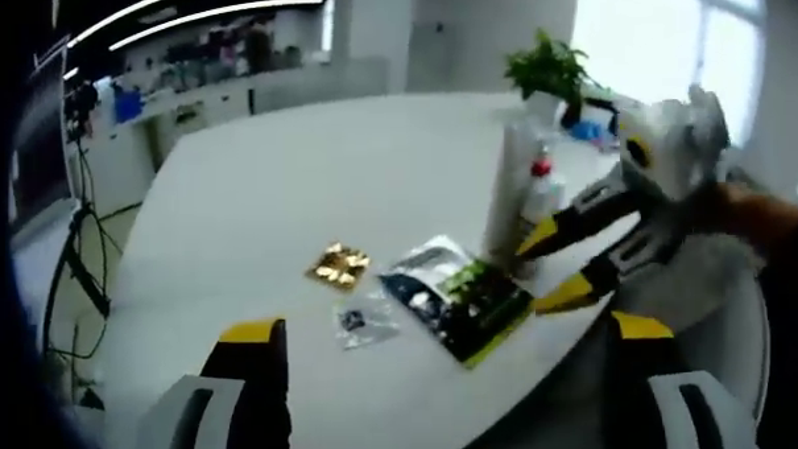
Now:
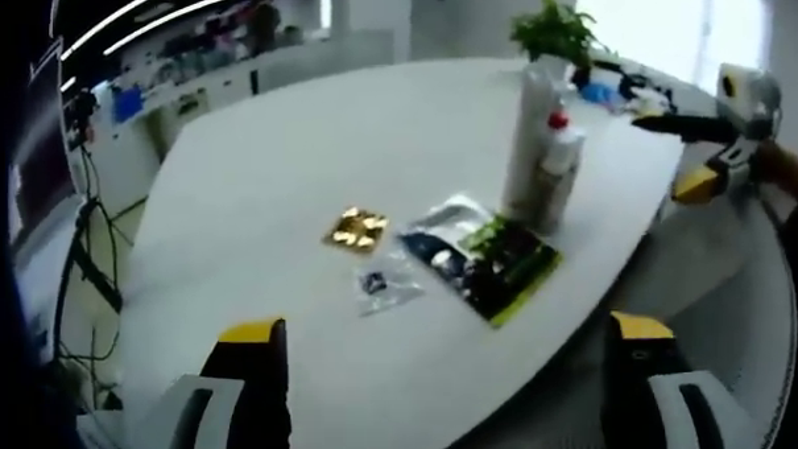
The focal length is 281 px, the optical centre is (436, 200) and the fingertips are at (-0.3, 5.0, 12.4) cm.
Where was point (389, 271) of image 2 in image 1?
[368, 310]
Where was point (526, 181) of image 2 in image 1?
[506, 229]
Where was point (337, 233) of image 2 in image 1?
[320, 267]
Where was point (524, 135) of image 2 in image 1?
[505, 184]
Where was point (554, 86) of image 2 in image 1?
[538, 135]
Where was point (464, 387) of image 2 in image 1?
[436, 424]
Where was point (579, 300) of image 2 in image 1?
[553, 345]
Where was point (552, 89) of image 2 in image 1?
[535, 138]
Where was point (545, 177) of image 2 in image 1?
[525, 225]
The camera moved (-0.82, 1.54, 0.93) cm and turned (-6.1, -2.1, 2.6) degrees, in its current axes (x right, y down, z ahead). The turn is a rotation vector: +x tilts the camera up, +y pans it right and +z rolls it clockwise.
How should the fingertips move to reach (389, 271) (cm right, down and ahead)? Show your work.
Match in image 1: (368, 310)
Lens distortion: small
Corrected for the turn = (368, 310) rotated by (6.1, 2.1, -2.6) degrees = (385, 279)
Disparity in y = 279 − 271 = 8 px, too small to triangulate
Estimated depth ≈ 27.2 cm
Right of the camera ≈ -4.7 cm
Down from the camera ≈ 7.0 cm
From the fingertips = (right, down, depth) − fingertips = (-4.7, 7.0, 27.2) − (-0.3, 5.0, 12.4) = (-4.4, 2.0, 14.8) cm
Between the fingers? no
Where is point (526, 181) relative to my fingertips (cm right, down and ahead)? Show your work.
Match in image 1: (506, 229)
Lens distortion: too large to triangulate
Estimated depth ≈ 28.6 cm
Right of the camera ≈ 9.6 cm
Down from the camera ≈ -2.0 cm
From the fingertips = (right, down, depth) − fingertips = (9.6, -2.0, 28.6) − (-0.3, 5.0, 12.4) = (9.9, -7.0, 16.2) cm
Between the fingers? no
